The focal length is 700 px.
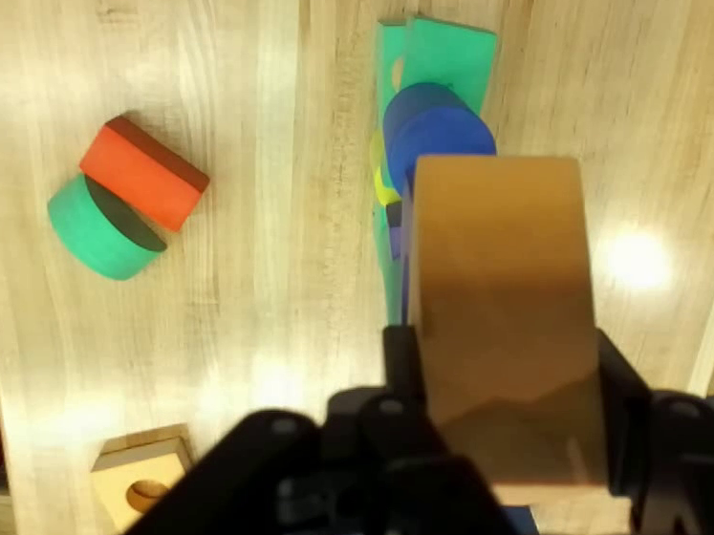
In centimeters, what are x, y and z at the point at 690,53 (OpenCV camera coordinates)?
(23.4, -15.0, 49.5)

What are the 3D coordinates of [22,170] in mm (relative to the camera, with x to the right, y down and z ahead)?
(-237, -69, 507)

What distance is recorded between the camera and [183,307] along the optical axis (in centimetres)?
55.0

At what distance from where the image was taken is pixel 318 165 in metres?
0.511

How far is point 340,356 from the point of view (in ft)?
1.884

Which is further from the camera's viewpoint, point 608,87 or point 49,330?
point 49,330

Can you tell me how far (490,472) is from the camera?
0.137 m

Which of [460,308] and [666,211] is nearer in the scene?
[460,308]

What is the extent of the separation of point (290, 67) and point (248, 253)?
14.1 centimetres

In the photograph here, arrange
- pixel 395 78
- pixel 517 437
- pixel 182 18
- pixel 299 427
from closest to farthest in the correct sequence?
pixel 299 427
pixel 517 437
pixel 395 78
pixel 182 18

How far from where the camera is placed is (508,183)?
168mm

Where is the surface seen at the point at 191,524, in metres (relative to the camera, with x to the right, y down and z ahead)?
(-0.022, 0.034, 0.092)

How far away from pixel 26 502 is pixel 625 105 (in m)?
0.592

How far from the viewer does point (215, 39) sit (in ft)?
1.561

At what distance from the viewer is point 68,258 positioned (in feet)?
1.744

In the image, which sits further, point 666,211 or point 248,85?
point 666,211

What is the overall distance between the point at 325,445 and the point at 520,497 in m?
0.046

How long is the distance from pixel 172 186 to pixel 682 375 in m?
0.452

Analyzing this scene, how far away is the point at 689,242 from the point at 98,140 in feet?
1.457

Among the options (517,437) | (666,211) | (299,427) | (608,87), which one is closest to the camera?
(299,427)

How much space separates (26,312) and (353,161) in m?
0.280

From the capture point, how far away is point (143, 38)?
0.475 m

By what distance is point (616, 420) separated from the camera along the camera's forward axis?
0.454 ft
